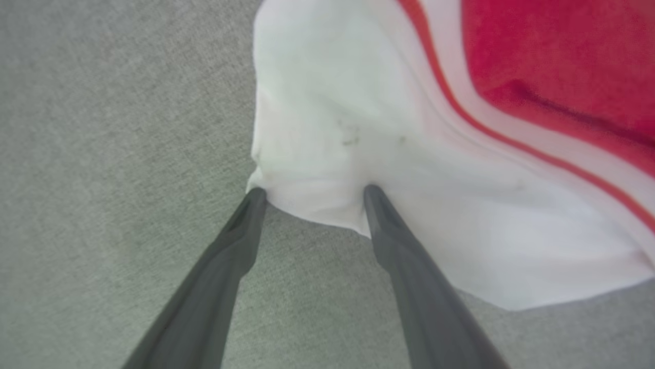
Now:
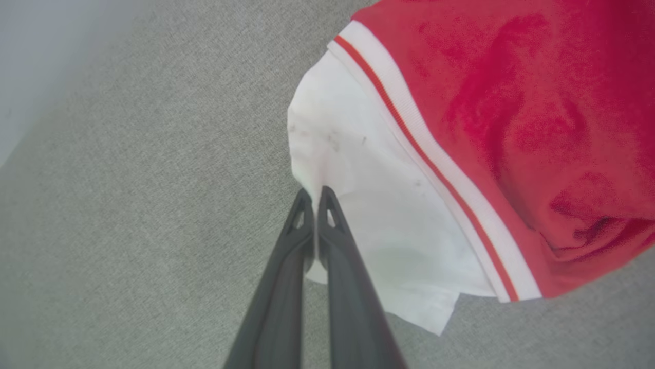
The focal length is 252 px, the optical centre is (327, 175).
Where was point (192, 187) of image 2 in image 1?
[130, 69]
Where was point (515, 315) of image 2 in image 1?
[569, 330]
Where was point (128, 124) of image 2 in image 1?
out of view
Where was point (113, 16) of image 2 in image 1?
out of view
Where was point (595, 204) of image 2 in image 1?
out of view
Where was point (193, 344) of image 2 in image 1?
[131, 300]
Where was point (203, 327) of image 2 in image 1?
[144, 282]
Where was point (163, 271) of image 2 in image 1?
[85, 199]
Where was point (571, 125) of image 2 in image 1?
out of view
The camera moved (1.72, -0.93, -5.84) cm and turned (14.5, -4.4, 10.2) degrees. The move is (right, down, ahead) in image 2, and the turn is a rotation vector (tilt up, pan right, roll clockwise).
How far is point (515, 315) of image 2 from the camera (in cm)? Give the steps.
In image 1: (569, 330)
Lens distortion: too large to triangulate
Depth by eye ≈ 13.0 cm
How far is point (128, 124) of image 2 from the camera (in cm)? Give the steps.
In image 1: out of view, so can't triangulate
Depth by eye ≈ 17.1 cm
